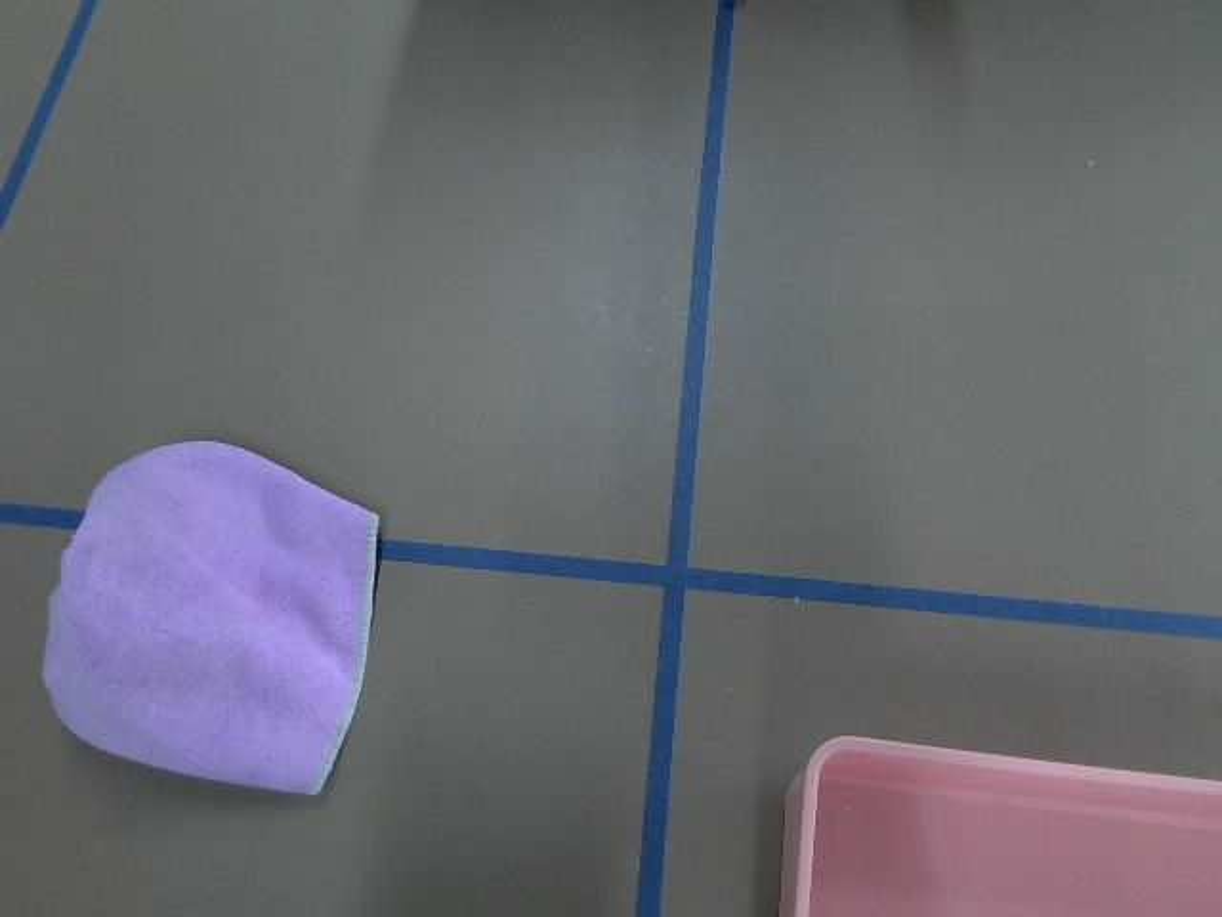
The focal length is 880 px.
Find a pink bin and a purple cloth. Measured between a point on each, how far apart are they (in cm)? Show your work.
Pink bin: at (898, 830), depth ≈ 37.6 cm
Purple cloth: at (214, 597), depth ≈ 38.8 cm
Difference across the image ≈ 31.2 cm
Depth difference = 38.8 - 37.6 = 1.2 cm
Distance = √(difference across the image² + depth difference²) = √(31.2² + 1.2²) = 31.2 cm
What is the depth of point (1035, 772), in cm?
28.8
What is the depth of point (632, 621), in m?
0.412
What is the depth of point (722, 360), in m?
0.457
